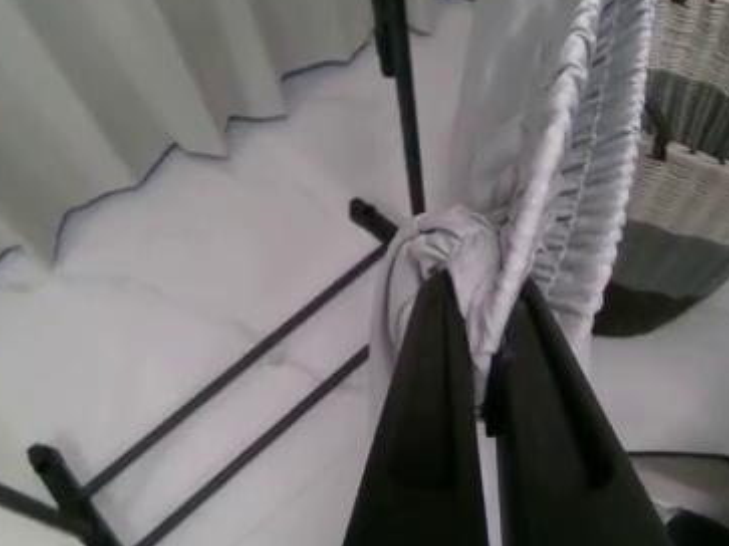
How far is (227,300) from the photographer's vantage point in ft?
4.131

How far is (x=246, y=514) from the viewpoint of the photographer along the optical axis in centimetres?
101.4

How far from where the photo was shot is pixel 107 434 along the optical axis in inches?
44.61

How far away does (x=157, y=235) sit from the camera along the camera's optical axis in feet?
4.527

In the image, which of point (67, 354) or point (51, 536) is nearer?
point (51, 536)

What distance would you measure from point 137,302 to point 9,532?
44.5cm

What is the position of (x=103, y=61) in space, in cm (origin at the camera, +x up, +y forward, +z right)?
(39.8, 128.4, -48.8)

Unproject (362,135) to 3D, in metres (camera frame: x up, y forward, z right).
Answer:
(0.304, 1.468, 0.000)

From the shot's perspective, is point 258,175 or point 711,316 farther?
point 258,175

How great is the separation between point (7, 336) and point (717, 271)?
1249 mm

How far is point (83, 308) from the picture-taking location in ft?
4.261

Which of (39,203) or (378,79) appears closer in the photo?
(39,203)

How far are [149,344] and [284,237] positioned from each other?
32.6 cm

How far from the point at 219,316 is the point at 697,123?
35.30 inches

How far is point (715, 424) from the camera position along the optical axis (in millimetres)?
980

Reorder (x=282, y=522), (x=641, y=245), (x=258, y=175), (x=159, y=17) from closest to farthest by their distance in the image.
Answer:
(x=641, y=245) → (x=282, y=522) → (x=159, y=17) → (x=258, y=175)

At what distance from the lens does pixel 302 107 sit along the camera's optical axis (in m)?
1.550

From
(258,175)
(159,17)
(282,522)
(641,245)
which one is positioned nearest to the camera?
(641,245)

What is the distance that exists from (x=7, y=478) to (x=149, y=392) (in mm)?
260

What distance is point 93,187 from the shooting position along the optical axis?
55.78 inches

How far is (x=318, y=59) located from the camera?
1575 millimetres

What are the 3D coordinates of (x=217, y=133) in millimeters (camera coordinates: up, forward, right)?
(294, 1421, -305)

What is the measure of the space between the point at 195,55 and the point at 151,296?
48.3cm
